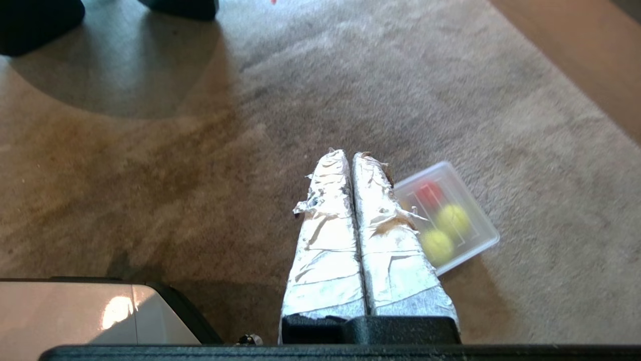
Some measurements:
(1) Estimate, in the real 3D scene, the distance from pixel (x=270, y=204) to pixel (x=250, y=218). In centimeters, please. Roughly is fine. Answer in JSON.
Solution: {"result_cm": 5}
(2) Is pixel (x=41, y=231) at a shallower depth than pixel (x=269, y=51)? Answer in JSON.
Solution: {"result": true}
(3) How far would I have to move to get from pixel (x=337, y=139) to pixel (x=192, y=206) in a straight line in centimeters? Roughly is fine. Answer in JSON.
Solution: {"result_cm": 35}
(4) distance from camera to pixel (x=270, y=204) in centimeters? Roughly is fine. Answer in JSON.
Solution: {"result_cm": 69}
(5) Find the real distance, not the image one, between pixel (x=41, y=231) and pixel (x=559, y=113). In centimeters, please. Roughly is fine. Answer in JSON.
Solution: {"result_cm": 120}
(6) Guess how far pixel (x=192, y=206) is from the lens. In centimeters, please. Roughly is fine. Answer in JSON.
Solution: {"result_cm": 69}
(7) camera to pixel (x=559, y=113) distance pls
In centimeters, please. Roughly is fine. Answer in JSON.
Solution: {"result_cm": 78}
(8) I'd like the distance from the camera to pixel (x=337, y=139). In centimeters, please. Roughly is fine. Answer in JSON.
Solution: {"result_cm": 75}
